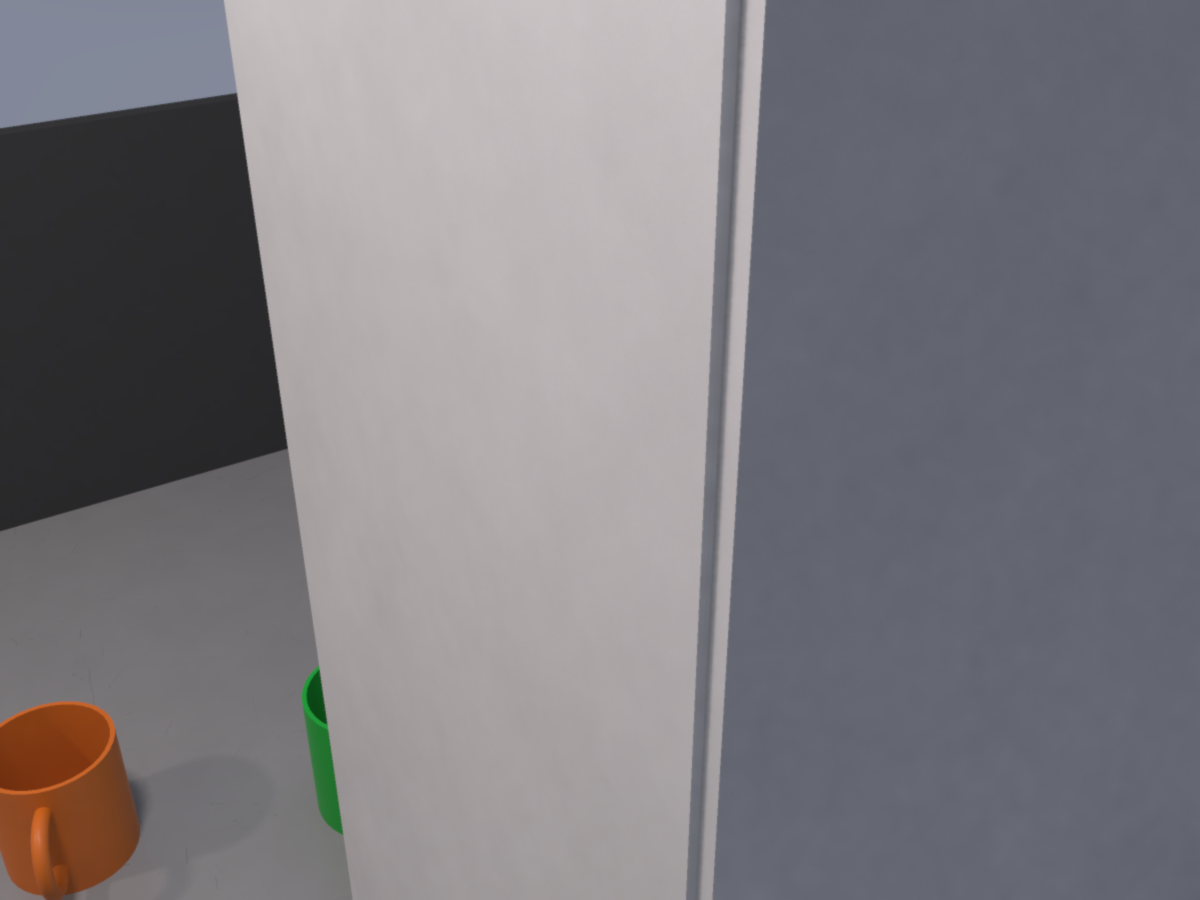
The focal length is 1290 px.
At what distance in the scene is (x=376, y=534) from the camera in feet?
1.786

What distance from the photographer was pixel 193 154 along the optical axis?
1122 millimetres

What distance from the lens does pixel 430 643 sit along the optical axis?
52.0 cm

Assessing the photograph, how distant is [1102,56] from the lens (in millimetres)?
300

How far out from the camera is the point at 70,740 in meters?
0.853

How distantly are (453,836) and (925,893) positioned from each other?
21.9 centimetres

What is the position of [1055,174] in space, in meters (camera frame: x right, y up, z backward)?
(0.109, 0.066, -0.309)

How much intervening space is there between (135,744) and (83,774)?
150 millimetres

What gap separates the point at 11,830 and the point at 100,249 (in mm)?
525

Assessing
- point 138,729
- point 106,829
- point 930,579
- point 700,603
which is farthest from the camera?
point 138,729

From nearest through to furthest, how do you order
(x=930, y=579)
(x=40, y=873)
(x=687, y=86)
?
(x=687, y=86) < (x=930, y=579) < (x=40, y=873)

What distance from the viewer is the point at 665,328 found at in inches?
11.77

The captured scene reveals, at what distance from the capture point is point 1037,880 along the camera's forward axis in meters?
0.475

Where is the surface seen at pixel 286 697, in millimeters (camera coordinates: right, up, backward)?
(-237, -187, -974)

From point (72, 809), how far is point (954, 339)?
0.670 metres

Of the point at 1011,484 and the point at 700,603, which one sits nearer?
the point at 700,603

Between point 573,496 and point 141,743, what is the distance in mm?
681

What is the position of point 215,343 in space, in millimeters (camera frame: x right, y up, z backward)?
(-360, 100, -1208)

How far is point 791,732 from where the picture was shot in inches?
13.83

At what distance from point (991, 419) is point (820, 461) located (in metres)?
0.058

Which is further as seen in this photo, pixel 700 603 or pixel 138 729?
pixel 138 729

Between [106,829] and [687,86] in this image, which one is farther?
[106,829]

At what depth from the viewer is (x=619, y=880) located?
0.413 meters
